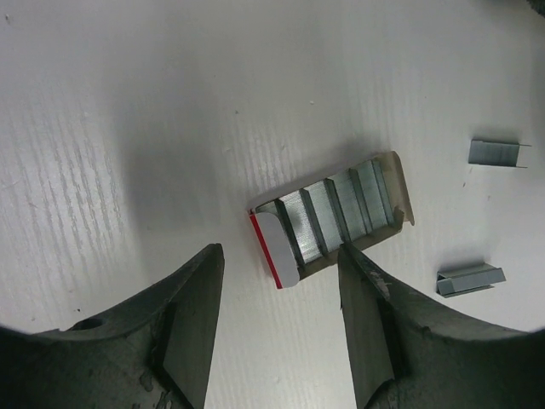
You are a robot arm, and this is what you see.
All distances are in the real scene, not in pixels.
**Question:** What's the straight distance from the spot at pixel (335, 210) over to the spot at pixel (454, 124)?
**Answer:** Roughly 8 cm.

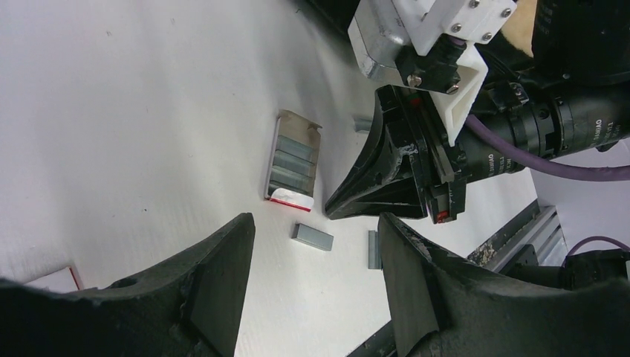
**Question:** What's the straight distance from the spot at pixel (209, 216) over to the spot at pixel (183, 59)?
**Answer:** Roughly 11 cm.

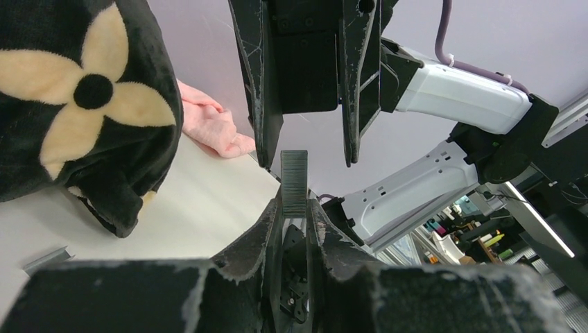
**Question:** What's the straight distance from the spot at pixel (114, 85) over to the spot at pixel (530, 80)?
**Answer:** Roughly 79 cm.

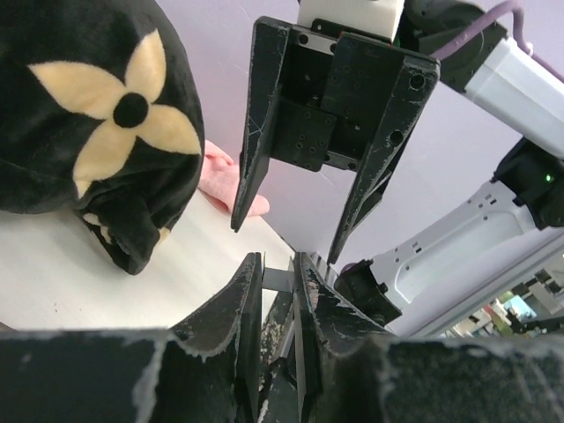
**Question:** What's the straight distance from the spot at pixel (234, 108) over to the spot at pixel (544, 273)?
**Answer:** Roughly 85 cm.

